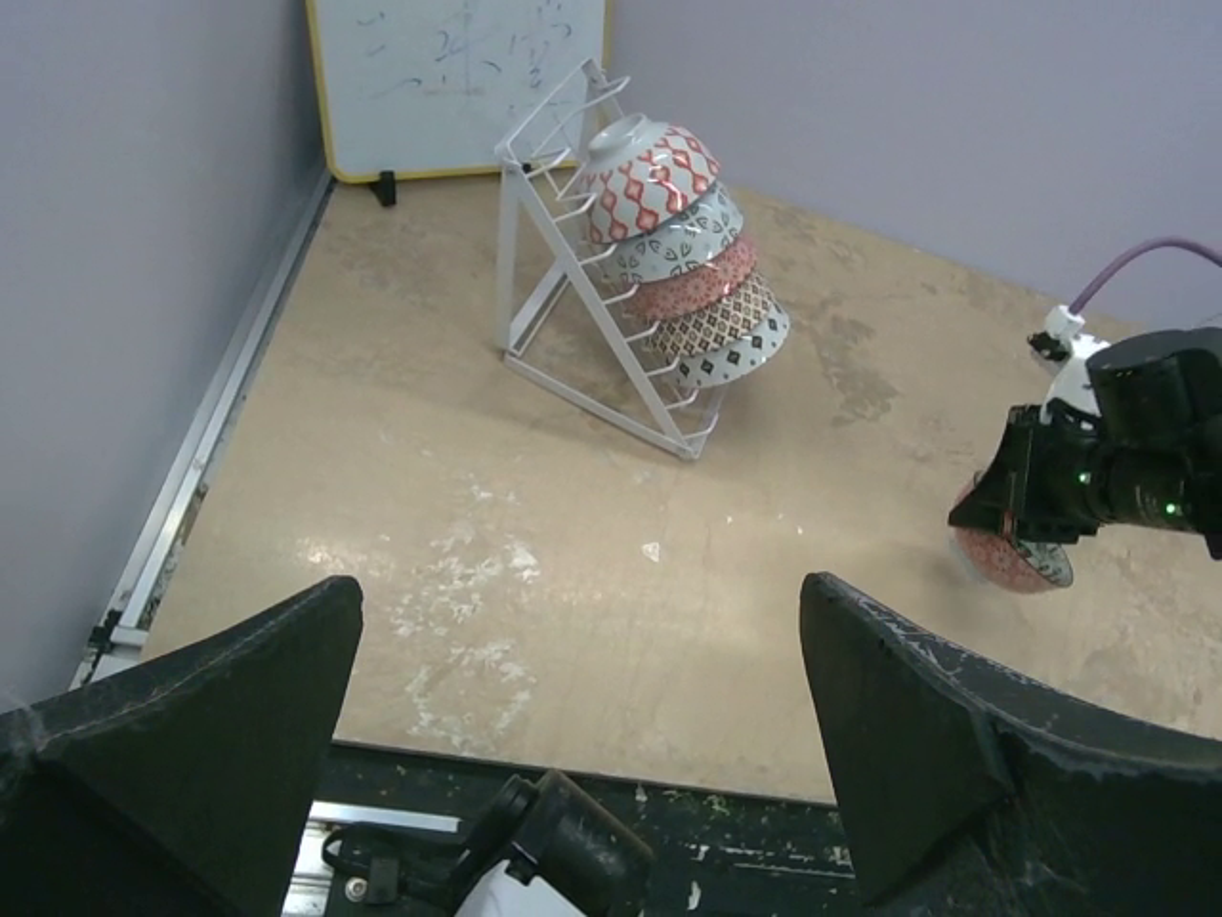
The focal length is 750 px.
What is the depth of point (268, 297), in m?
0.637
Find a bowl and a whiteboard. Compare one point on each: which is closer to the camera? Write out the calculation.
Bowl: pixel (646, 167), depth ≈ 51.4 cm
Whiteboard: pixel (426, 81), depth ≈ 67.8 cm
Comparison: 51.4 < 67.8
Closer to the camera: bowl
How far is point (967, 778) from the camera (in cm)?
7.5
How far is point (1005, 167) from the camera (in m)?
0.889
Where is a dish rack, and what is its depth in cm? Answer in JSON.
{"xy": [520, 319], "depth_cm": 67.9}
